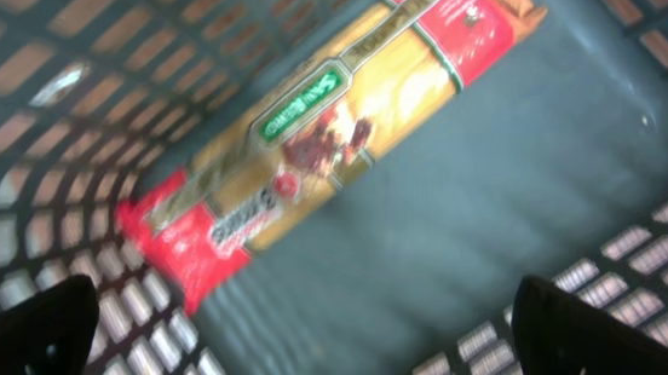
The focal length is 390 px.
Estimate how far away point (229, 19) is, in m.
0.202
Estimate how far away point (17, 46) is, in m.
0.138
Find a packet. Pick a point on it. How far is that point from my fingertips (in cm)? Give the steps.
Where the fingertips would meet: at (295, 297), depth ≈ 9.5 cm
Packet: at (409, 55), depth ≈ 25.7 cm
Forward = object depth − fingertip depth = 25.7 − 9.5 = 16.2 cm
Right of the fingertips ≈ 7.3 cm
Down from the fingertips ≈ -10.1 cm
Total distance = √(forward² + right² + down²) = √(16.2² + 7.3² + (-10.1)²) = 20.4 cm
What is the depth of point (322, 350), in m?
0.287
